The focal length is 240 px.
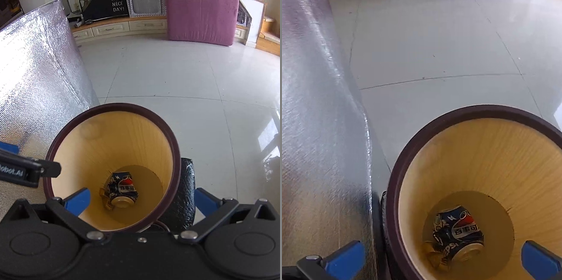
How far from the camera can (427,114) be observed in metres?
0.92

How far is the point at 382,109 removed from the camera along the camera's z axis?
942mm

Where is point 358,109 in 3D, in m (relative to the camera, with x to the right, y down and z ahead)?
(-0.119, -0.059, 0.439)

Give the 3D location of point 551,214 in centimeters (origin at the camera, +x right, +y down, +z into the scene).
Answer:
(19.3, 10.4, 30.6)

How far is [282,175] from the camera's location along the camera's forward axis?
0.17 meters

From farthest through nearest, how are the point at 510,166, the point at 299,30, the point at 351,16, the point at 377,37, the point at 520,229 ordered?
1. the point at 351,16
2. the point at 377,37
3. the point at 520,229
4. the point at 510,166
5. the point at 299,30

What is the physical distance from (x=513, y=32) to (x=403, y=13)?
0.65 metres

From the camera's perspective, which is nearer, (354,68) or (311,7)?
(311,7)

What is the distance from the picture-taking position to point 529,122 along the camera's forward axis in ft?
0.92

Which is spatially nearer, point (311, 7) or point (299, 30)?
point (299, 30)

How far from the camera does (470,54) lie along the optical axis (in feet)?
3.63

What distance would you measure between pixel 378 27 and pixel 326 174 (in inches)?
47.99

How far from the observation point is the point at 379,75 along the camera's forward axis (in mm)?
1041

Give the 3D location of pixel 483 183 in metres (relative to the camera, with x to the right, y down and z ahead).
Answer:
(0.120, 0.083, 0.450)

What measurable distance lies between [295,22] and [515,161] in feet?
1.14

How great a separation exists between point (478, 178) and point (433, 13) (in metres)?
1.22

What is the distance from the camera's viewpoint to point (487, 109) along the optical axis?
278 mm

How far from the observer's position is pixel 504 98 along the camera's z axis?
965mm

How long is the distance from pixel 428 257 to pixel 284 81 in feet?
1.29

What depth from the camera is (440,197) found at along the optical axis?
465 mm

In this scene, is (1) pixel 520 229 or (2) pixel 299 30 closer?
(2) pixel 299 30

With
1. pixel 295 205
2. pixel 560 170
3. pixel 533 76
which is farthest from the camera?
pixel 533 76

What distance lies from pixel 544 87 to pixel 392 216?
104.1 centimetres
